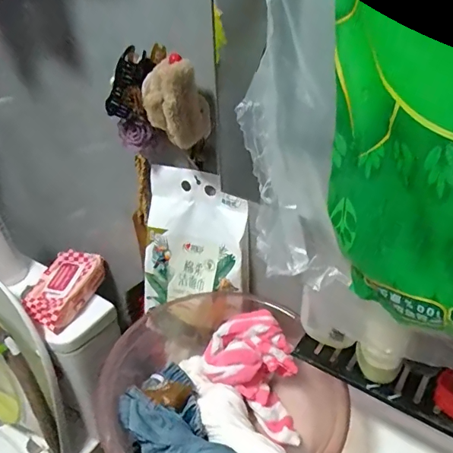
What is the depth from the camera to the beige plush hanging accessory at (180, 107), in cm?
59.4
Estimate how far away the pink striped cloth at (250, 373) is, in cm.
67.9
